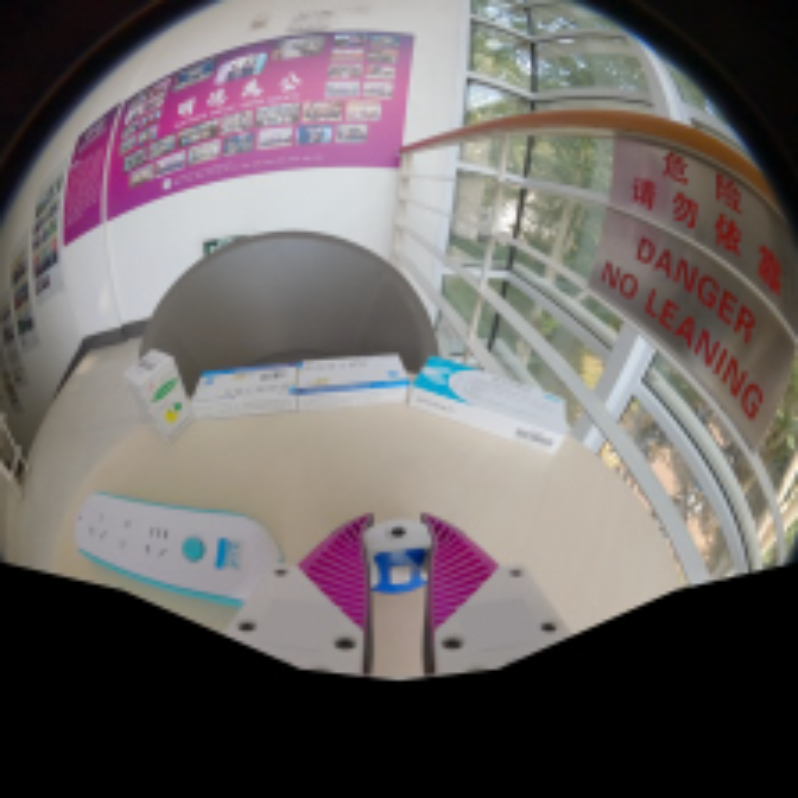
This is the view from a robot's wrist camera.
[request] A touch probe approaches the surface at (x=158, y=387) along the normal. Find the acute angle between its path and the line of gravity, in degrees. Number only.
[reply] 87
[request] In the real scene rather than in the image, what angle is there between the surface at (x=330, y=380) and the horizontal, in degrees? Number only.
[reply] 1
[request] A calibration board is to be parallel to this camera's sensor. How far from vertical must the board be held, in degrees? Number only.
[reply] 40
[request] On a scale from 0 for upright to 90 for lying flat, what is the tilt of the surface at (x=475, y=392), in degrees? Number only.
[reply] 89
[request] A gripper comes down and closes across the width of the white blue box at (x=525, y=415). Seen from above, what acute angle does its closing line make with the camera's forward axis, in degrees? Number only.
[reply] 23
